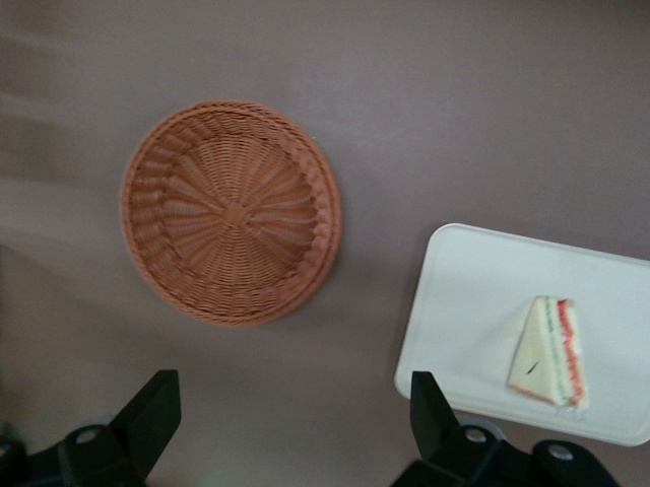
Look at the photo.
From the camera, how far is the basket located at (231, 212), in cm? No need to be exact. roughly 54 centimeters
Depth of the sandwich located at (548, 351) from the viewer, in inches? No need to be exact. roughly 20 inches
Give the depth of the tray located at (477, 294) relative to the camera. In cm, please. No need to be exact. roughly 55 centimeters
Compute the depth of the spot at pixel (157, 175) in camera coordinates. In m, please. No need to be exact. roughly 0.53 meters
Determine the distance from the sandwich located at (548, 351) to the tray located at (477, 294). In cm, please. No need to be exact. roughly 11 centimeters
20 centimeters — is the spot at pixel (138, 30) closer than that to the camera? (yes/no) no
